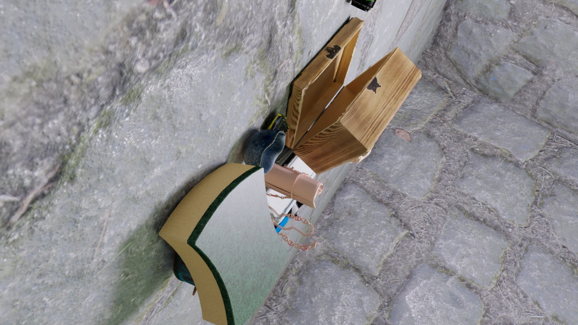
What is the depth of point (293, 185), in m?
1.08
